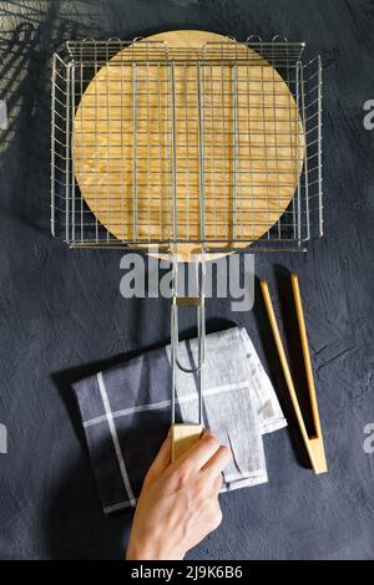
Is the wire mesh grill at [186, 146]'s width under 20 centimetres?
No
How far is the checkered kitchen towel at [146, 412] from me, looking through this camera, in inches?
Roughly 44.4 inches.
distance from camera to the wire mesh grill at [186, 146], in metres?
That's 1.108 metres.
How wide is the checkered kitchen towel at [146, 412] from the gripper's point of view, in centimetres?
Around 24.1 centimetres, I'd say.
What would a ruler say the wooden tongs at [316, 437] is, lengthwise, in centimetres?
About 25.3 centimetres, I think.
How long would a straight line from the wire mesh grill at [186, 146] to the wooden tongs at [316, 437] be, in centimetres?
Looks like 40.3 centimetres.
